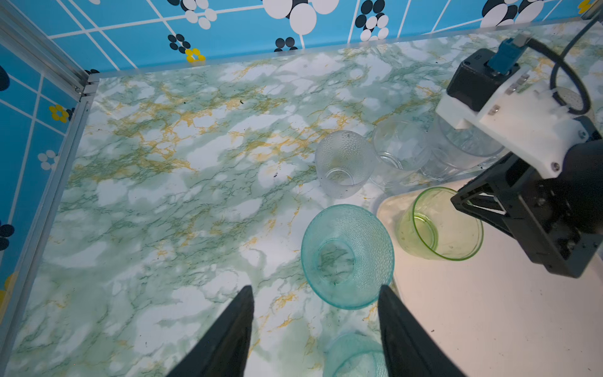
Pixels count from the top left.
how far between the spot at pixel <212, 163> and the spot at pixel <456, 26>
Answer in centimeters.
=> approx 61.5 cm
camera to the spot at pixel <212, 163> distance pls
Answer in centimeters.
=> Estimated at 34.1 cm.
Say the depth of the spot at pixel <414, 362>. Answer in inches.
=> The depth is 2.4 in.
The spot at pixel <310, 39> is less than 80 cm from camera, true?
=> Yes.
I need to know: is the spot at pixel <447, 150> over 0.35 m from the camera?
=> No.
